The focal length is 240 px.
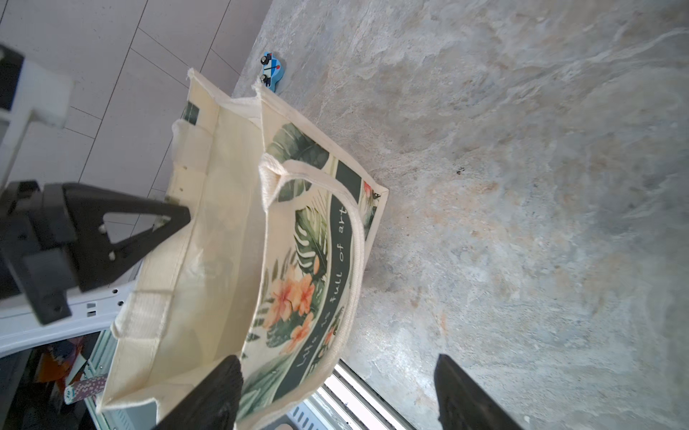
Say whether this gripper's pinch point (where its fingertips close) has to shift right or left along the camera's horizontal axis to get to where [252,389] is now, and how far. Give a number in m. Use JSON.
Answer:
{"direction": "left", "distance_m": 0.054}

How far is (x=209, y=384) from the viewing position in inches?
3.00

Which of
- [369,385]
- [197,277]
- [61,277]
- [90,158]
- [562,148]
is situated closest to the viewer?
[61,277]

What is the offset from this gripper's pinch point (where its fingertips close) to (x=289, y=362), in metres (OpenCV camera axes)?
(-0.036, 0.048, 0.091)

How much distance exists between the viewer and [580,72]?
0.31 m

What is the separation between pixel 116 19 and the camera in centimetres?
45.0

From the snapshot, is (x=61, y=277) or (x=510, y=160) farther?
(x=510, y=160)

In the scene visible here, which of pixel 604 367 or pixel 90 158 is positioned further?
pixel 90 158

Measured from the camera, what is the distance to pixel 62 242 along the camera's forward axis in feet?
0.52

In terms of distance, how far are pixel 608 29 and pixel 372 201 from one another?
34.9cm

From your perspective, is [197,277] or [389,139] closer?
[197,277]

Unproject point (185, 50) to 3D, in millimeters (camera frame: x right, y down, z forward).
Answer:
(-335, -368, 541)

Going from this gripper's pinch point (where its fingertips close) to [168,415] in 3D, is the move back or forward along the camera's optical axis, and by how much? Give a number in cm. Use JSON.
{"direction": "back", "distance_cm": 3.1}

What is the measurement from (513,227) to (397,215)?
0.498 feet

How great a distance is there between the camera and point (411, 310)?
35.8 cm

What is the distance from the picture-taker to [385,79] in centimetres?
42.2

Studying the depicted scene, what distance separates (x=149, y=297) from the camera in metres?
0.23

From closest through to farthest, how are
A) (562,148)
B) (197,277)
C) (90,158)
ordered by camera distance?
1. (197,277)
2. (562,148)
3. (90,158)

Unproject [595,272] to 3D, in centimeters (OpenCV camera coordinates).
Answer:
(30.2, 5.0, 27.8)

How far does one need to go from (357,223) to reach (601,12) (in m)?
0.41

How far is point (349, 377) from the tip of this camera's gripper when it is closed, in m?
0.34

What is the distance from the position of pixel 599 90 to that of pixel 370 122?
0.29 metres

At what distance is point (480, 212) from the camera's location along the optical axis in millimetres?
336

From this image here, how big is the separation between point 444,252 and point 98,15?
708 millimetres

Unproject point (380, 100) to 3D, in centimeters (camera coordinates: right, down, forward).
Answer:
(7.9, -20.5, 42.1)

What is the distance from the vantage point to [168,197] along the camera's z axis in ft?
0.76

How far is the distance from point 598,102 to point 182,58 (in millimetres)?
743
